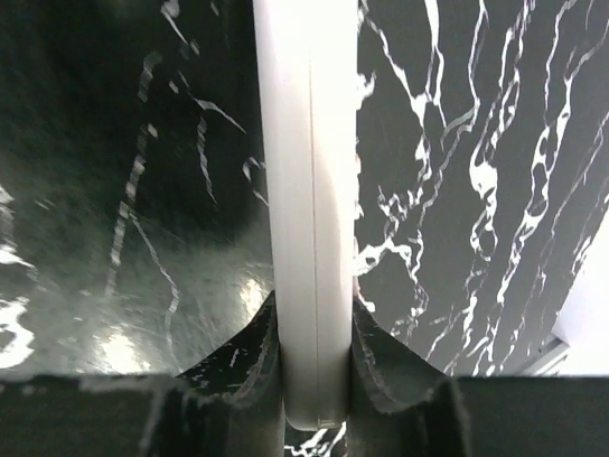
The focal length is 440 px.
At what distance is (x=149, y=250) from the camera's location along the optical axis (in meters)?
0.137

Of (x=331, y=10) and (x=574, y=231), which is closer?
(x=331, y=10)

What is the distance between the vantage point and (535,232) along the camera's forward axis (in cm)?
28.5

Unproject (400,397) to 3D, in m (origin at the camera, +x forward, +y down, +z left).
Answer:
(0.065, 0.026, -0.015)

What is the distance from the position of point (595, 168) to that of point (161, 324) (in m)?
0.292

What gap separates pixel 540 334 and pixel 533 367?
91 mm

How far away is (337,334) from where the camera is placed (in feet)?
0.326

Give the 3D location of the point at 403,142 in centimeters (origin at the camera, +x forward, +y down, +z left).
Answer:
(17.6, -3.4, -4.0)

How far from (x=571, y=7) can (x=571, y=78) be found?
0.129 ft

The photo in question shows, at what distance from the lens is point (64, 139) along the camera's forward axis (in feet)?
0.362

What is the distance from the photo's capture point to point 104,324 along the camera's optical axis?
14.0 cm

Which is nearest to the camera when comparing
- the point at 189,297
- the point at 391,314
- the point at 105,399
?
the point at 105,399

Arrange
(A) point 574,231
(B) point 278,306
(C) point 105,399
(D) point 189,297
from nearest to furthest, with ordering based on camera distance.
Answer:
(C) point 105,399
(B) point 278,306
(D) point 189,297
(A) point 574,231

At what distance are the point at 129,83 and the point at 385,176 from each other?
0.103 m

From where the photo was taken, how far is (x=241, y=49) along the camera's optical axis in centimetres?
12.4

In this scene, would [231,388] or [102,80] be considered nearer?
[231,388]

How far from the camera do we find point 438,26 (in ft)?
0.518

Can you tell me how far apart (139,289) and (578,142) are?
258 mm

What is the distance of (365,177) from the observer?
173 mm

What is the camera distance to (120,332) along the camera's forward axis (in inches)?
5.68

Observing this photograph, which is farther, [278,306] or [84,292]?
[84,292]

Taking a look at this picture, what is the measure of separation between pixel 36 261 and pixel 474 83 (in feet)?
0.561

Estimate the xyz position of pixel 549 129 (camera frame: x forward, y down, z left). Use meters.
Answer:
(0.233, -0.054, -0.132)
